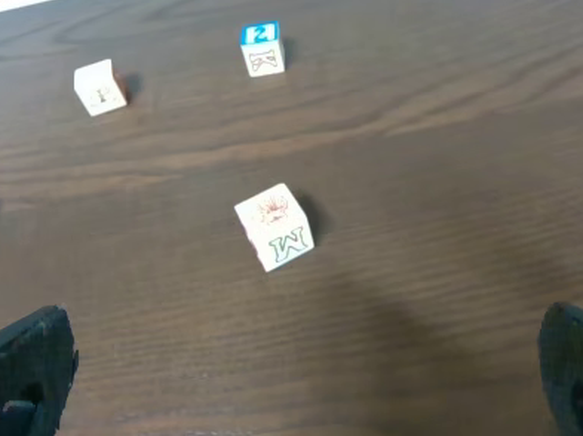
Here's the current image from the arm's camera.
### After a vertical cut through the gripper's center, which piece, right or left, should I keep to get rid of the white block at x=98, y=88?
Right

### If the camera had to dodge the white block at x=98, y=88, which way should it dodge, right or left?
Right

